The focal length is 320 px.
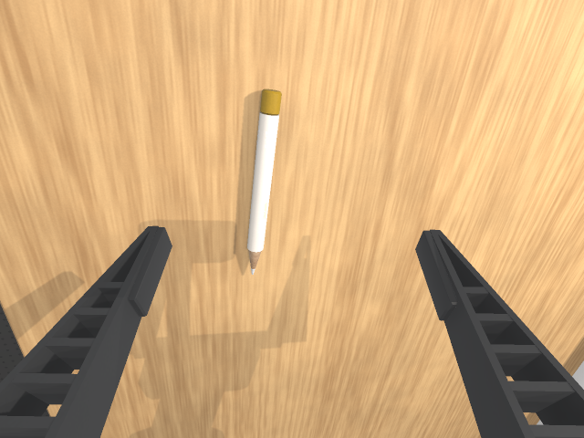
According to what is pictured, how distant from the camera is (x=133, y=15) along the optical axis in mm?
153

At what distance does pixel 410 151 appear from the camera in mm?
229

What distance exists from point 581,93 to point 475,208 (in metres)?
0.11

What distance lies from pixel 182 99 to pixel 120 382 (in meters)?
0.23

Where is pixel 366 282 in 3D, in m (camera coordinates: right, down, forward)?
(0.065, 0.056, 0.280)

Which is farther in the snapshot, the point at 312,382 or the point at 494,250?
the point at 312,382

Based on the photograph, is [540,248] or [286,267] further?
[540,248]

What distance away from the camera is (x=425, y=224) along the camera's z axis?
0.27 m

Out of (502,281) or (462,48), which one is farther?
(502,281)

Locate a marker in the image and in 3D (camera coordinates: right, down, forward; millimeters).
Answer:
(263, 172), at (-18, -29, 195)

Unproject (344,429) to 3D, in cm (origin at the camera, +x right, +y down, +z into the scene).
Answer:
(6.4, 25.7, 39.0)

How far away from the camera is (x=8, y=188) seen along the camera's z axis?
17.3 cm

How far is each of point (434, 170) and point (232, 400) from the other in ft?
0.91

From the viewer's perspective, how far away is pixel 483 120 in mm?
233

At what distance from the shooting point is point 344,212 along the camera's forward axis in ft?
0.78

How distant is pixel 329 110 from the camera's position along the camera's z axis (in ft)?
0.66

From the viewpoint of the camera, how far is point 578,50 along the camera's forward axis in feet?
0.74

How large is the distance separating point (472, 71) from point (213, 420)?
1.213 ft
